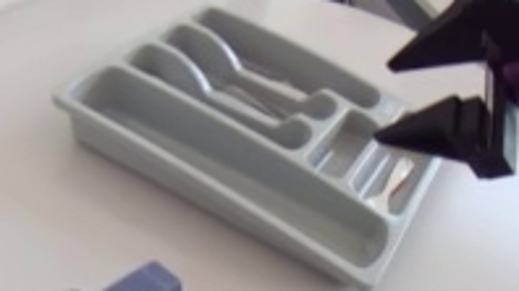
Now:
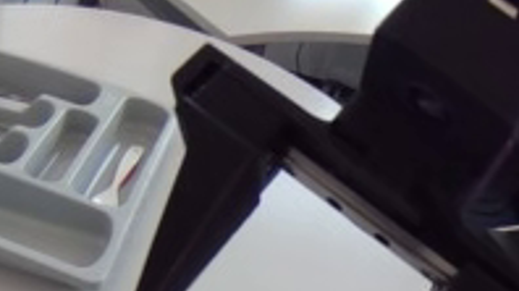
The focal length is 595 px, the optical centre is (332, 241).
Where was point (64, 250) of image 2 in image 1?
[338, 245]
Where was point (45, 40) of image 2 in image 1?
[320, 34]
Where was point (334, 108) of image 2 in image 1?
out of view
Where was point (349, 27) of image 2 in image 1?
out of view
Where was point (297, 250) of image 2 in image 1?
out of view
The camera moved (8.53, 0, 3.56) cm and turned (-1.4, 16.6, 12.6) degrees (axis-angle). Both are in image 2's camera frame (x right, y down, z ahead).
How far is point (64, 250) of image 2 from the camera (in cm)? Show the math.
In image 1: (338, 245)
Lens distortion: too large to triangulate
Depth by eye ≈ 50.5 cm
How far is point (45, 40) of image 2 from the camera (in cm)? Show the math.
In image 1: (320, 34)
Lens distortion: too large to triangulate
Depth by eye ≈ 75.5 cm
